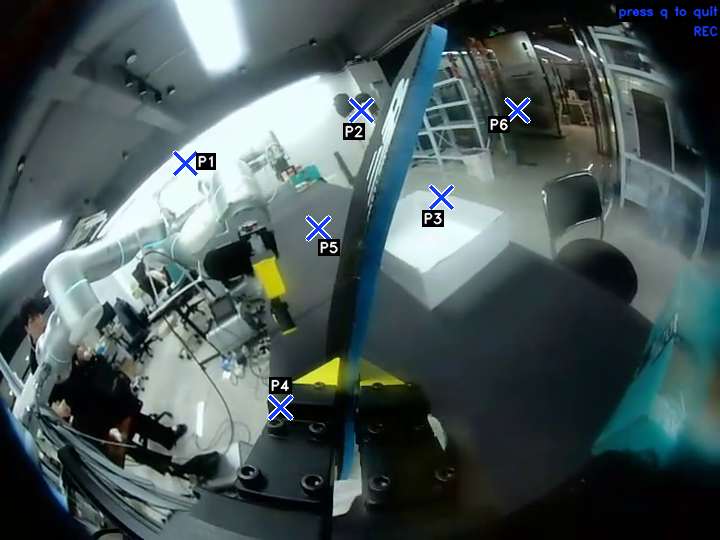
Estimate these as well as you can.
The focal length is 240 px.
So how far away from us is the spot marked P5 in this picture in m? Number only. 1.19
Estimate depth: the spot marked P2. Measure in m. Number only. 4.09
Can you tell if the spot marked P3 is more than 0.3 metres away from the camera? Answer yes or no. Yes
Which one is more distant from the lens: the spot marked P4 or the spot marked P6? spot marked P6
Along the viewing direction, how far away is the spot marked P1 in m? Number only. 3.51
